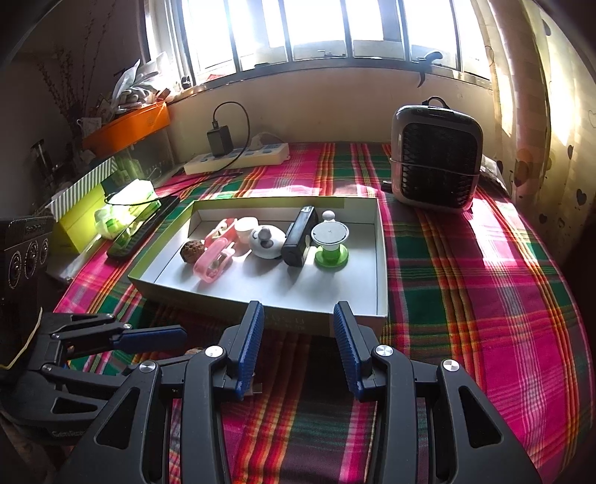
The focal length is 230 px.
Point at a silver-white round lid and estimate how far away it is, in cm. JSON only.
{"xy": [327, 232], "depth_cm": 20.5}
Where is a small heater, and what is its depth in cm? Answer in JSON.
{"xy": [435, 143], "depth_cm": 20.3}
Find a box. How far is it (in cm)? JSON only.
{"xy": [298, 298], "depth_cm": 19.5}
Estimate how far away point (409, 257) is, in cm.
21.3
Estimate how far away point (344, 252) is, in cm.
22.1
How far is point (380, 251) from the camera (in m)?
0.20
